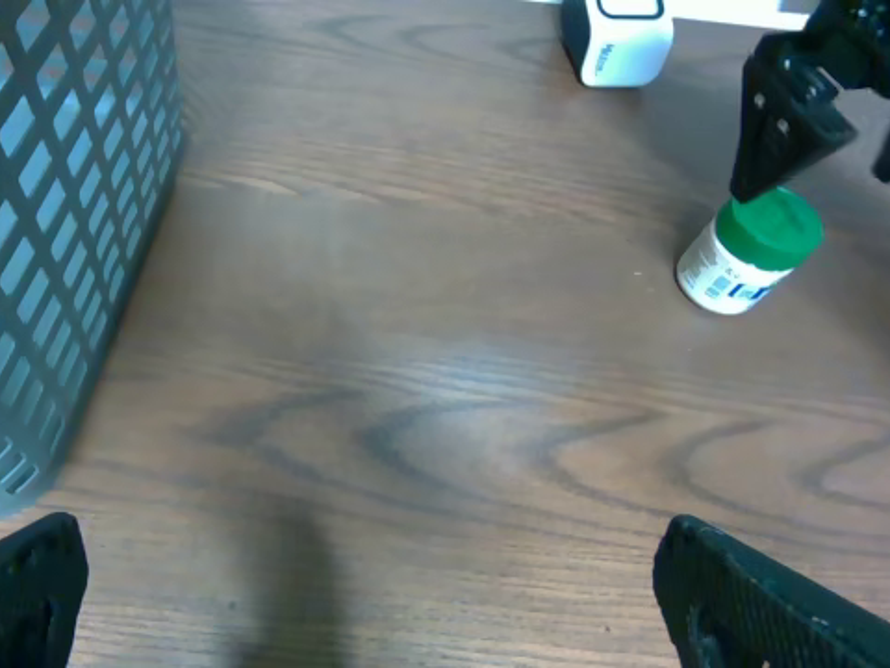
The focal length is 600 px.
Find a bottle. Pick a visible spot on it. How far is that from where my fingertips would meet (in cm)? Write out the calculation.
Where the fingertips would meet: pixel (360, 547), depth ≈ 9.5 cm
Bottle: pixel (762, 232), depth ≈ 42.1 cm
Ahead = object depth - fingertip depth = 42.1 - 9.5 = 32.6 cm
Right of the fingertips ≈ 28.0 cm
Down from the fingertips ≈ -10.5 cm
Straight-line distance = √(ahead² + right² + down²) = √(32.6² + 28.0² + (-10.5)²) = 44.2 cm
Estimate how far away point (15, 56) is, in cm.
22.4
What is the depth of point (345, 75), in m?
0.60
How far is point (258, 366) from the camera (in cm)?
42.6
